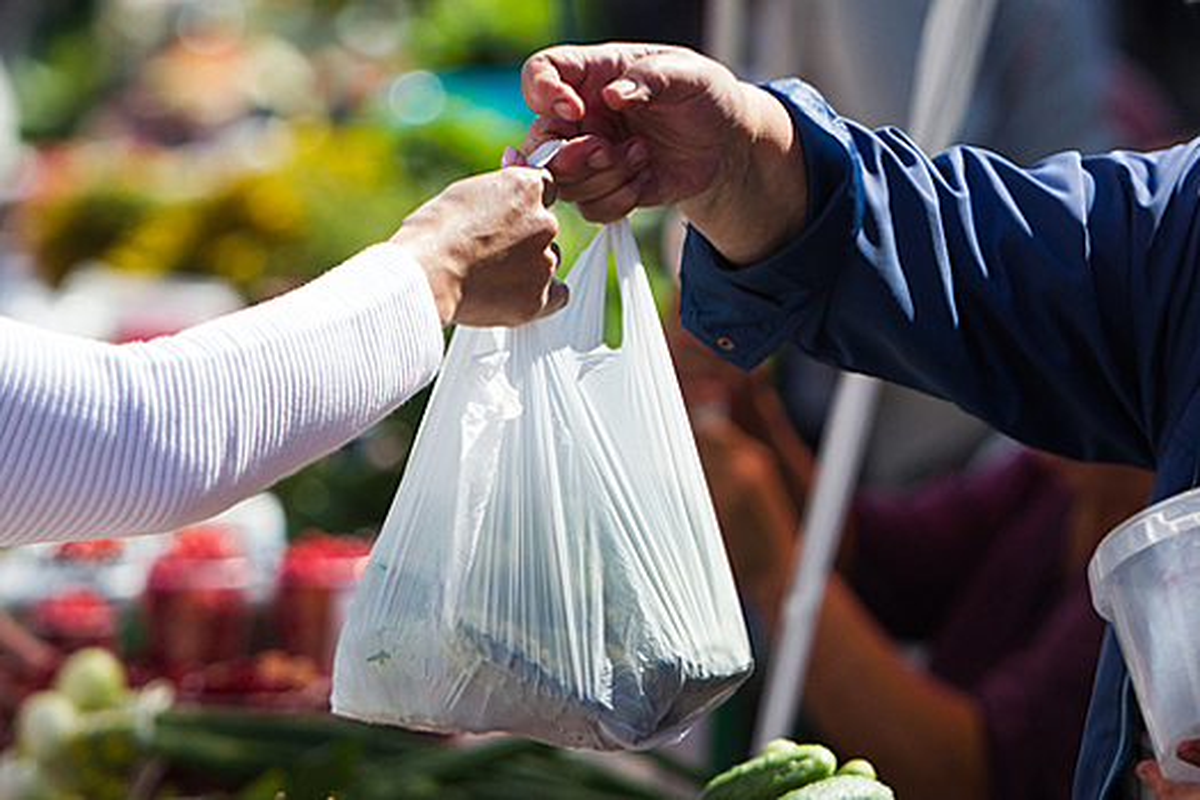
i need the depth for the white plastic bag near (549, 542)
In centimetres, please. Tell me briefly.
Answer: About 87.8cm.
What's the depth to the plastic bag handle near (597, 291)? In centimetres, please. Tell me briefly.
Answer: 95.4cm.
